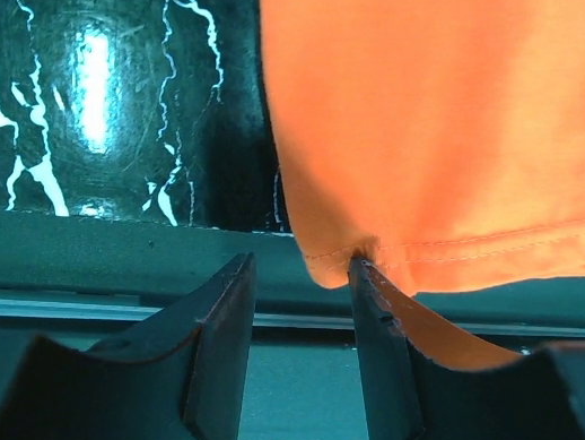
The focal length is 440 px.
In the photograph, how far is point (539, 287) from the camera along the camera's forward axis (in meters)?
0.20

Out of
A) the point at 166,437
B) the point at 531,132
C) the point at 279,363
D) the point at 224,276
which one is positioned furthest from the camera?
the point at 279,363

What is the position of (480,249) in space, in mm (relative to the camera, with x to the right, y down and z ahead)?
(66, 10, 151)

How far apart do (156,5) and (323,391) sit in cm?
15.0

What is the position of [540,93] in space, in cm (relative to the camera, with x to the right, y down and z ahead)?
(8.1, -4.1, 14.0)

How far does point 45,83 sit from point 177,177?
0.05m

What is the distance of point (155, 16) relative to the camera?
0.13m

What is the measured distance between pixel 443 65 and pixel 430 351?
0.10 m

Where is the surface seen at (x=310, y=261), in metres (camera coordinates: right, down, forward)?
(0.006, 0.015, 0.154)

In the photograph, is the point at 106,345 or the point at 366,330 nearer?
the point at 106,345

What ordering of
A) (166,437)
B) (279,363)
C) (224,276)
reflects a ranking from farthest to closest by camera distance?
1. (279,363)
2. (224,276)
3. (166,437)

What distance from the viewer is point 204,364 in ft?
0.28

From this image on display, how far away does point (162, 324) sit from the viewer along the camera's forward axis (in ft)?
0.29

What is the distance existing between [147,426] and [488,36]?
137 millimetres

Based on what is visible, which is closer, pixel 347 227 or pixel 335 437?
pixel 347 227

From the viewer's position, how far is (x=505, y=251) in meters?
0.15

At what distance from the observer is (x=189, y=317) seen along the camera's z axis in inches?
3.64

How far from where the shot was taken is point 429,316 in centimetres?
9.4

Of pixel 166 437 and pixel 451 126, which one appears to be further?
pixel 451 126

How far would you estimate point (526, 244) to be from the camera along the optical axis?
6.06 inches

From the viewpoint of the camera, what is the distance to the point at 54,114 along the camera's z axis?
0.13 meters

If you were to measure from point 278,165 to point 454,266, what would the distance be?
7.0 centimetres

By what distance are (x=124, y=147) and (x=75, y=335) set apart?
7.0 centimetres
